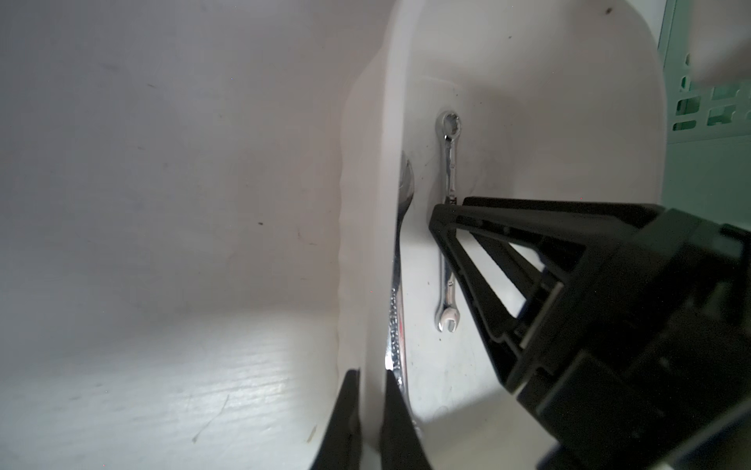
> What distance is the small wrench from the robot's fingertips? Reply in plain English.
Measured at the fingertips, my distance to the small wrench is 12.1 centimetres.
